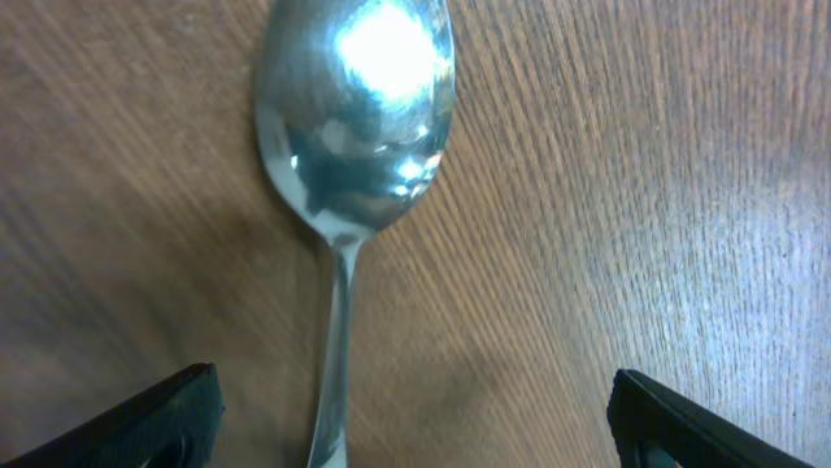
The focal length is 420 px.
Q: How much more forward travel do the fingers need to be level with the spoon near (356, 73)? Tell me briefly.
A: Looking down the gripper's axis, the fingertips are behind the spoon near (356, 73) by 2.7 cm.
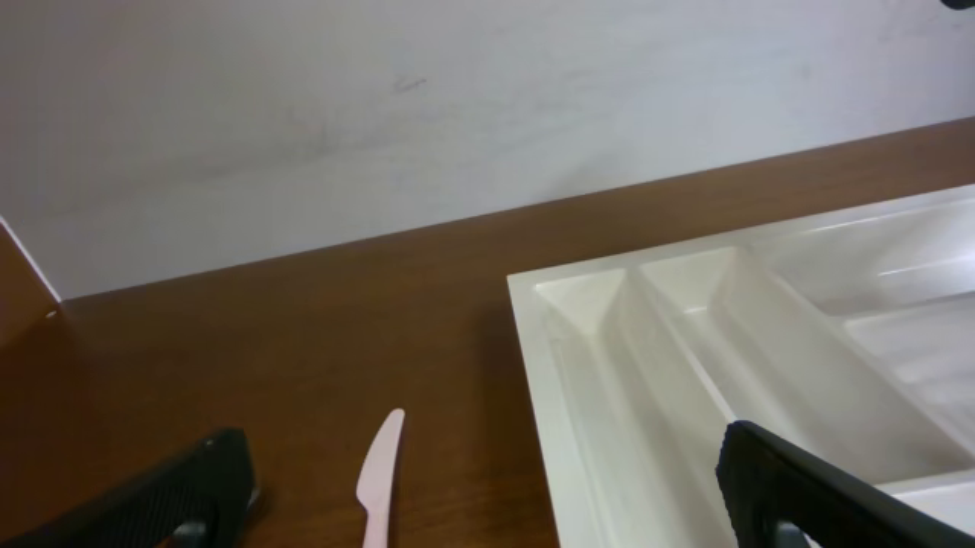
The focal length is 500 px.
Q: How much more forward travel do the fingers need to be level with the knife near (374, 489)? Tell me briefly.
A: Looking down the gripper's axis, the fingertips are behind the knife near (374, 489) by 14.0 cm.
